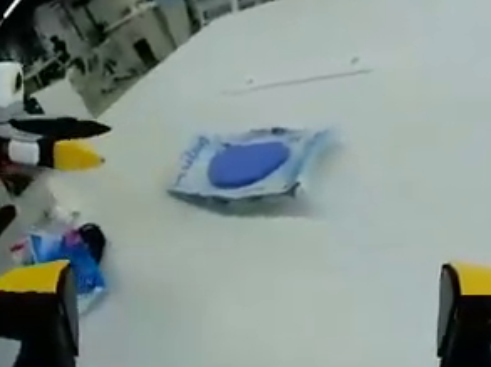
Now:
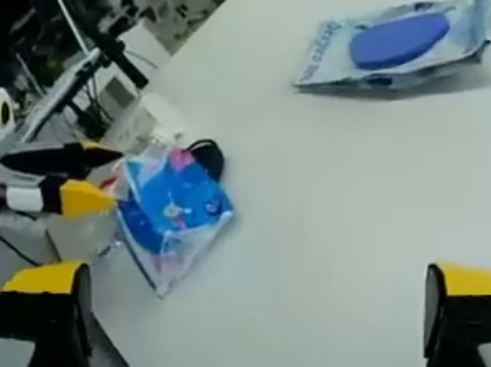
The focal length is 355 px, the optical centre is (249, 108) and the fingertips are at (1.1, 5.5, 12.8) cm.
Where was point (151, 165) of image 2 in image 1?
[50, 239]
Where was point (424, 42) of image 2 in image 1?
[262, 170]
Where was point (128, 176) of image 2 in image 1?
[31, 247]
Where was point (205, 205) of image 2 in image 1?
[86, 279]
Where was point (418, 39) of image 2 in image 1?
[258, 166]
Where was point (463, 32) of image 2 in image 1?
[293, 166]
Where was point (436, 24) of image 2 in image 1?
[277, 154]
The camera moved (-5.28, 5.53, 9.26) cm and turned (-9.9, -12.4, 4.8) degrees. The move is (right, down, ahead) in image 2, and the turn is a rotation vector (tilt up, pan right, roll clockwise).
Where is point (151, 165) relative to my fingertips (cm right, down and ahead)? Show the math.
Same point in image 1: (50, 239)
Lens distortion: too large to triangulate
Depth ≈ 36.4 cm
Right of the camera ≈ -10.5 cm
Down from the camera ≈ 6.0 cm
Offset = (right, down, depth) - fingertips = (-10.5, 6.0, 36.4) - (1.1, 5.5, 12.8) = (-11.6, 0.5, 23.6) cm
If I closed now, would that point be between the fingertips? no
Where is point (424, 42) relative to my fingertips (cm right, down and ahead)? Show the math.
Same point in image 1: (262, 170)
Lens distortion: too large to triangulate
Depth ≈ 27.3 cm
Right of the camera ≈ 14.9 cm
Down from the camera ≈ -5.6 cm
Offset = (right, down, depth) - fingertips = (14.9, -5.6, 27.3) - (1.1, 5.5, 12.8) = (13.8, -11.1, 14.5) cm
If I closed now, would that point be between the fingertips? no
